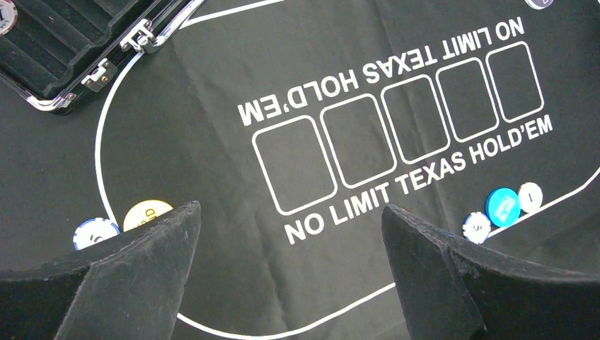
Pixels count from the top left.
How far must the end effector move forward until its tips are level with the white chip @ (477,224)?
Around 4.4 inches forward.
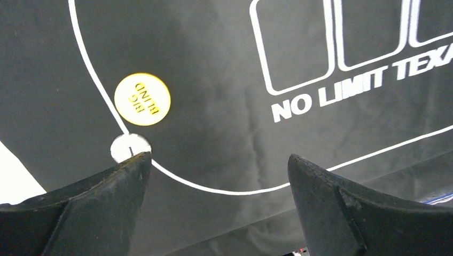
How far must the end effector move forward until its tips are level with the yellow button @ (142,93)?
Around 3.2 inches forward.
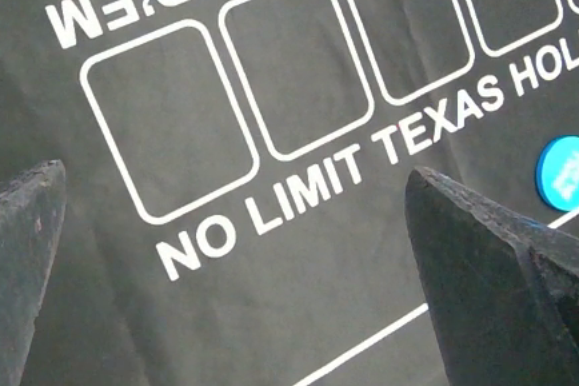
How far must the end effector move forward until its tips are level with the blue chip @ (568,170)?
Around 5.2 inches forward.
